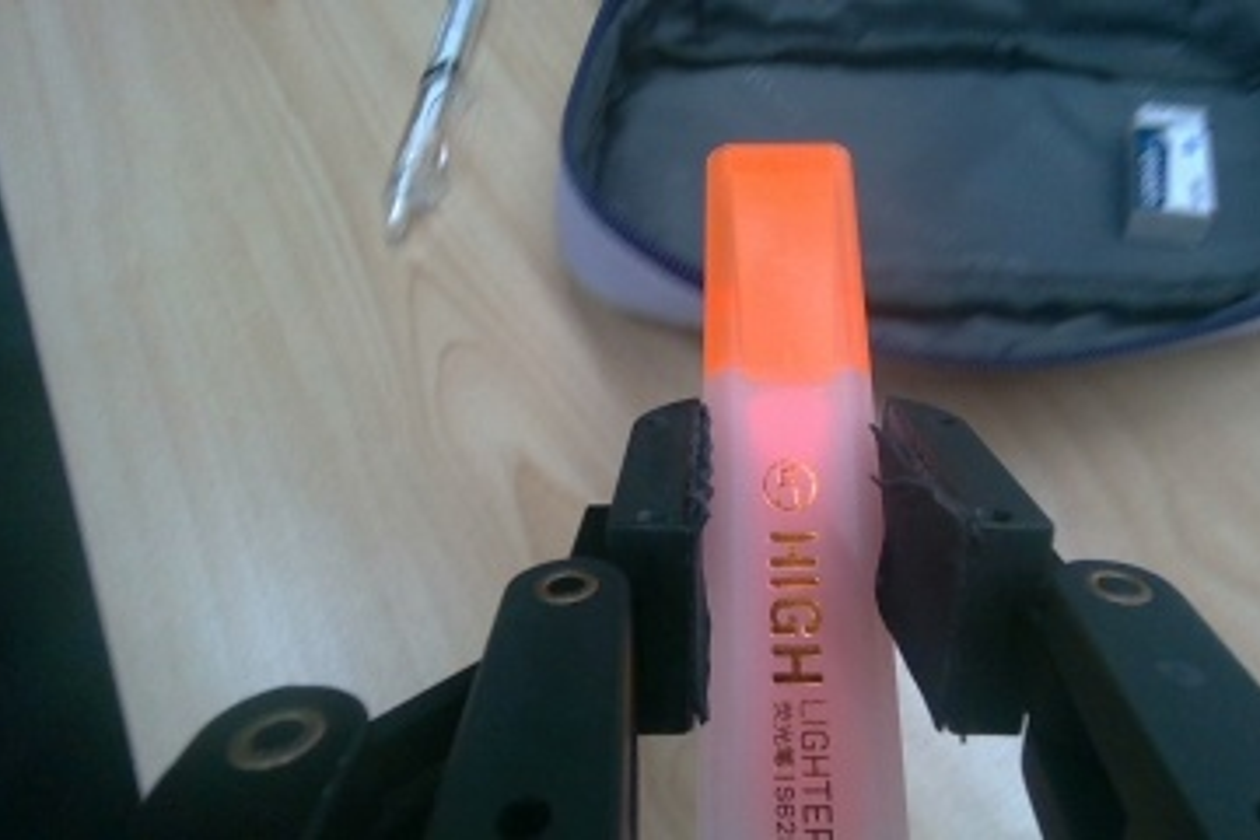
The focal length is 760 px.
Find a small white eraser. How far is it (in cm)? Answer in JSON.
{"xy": [1174, 187], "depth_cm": 19.5}
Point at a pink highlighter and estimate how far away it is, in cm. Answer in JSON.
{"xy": [803, 743], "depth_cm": 8.3}
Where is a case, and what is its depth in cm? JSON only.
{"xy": [981, 96], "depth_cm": 22.7}
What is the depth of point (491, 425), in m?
0.194
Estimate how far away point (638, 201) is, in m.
0.209
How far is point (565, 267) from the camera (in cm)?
21.4
